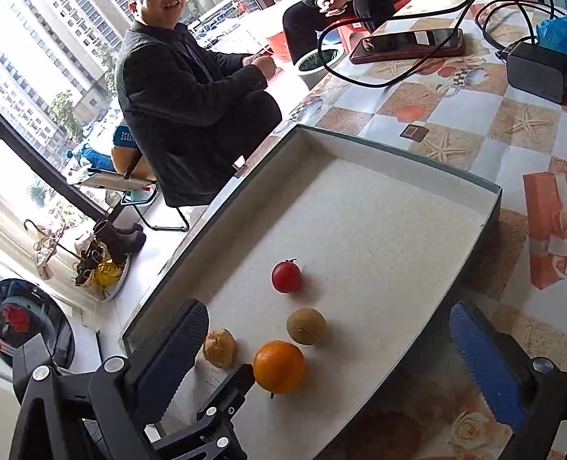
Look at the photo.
distance camera to the spot at pixel (x=251, y=12):
66.9 inches
farther one between the spot at pixel (x=278, y=375) and the spot at pixel (x=465, y=87):
The spot at pixel (x=465, y=87)
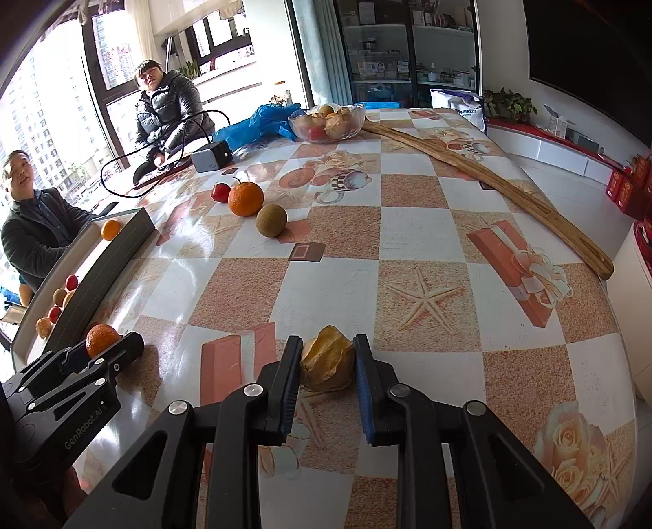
distance camera to the spot at pixel (x=280, y=146):
14.7 inches
farther one between the spot at pixel (x=472, y=162) and the spot at pixel (x=149, y=318):
The spot at pixel (x=472, y=162)
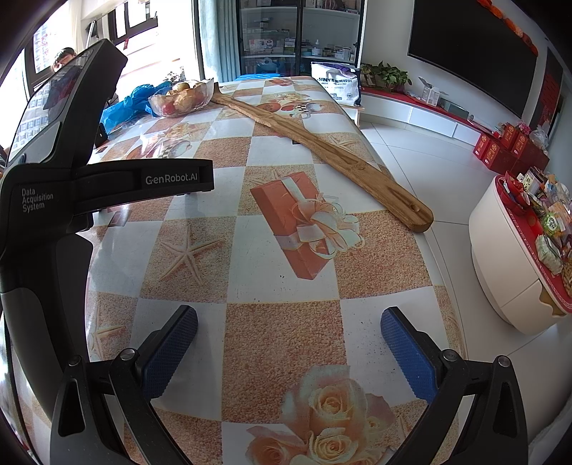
distance camera to the spot at pixel (x=250, y=344):
4.1 inches
farther one between the spot at pixel (x=331, y=309) and the spot at pixel (x=265, y=388):
The spot at pixel (x=331, y=309)
